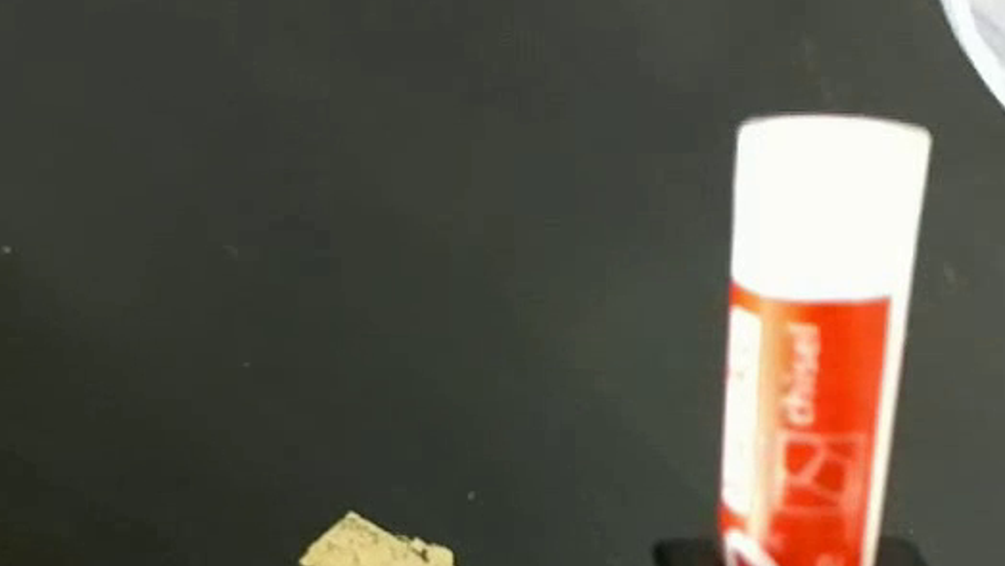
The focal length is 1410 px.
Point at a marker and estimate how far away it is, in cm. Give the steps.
Location: (819, 419)
Endpoints: (721, 451), (887, 472)
Apparent size = √((887 − 721)² + (472 − 451)²) = 167 px
True size ≈ 1.7 cm
Distance = focal length × true size / apparent size = 1410 × 1.7 / 167 = 14.4 cm
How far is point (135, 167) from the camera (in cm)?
35.2
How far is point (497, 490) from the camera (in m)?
0.419
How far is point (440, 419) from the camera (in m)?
0.403
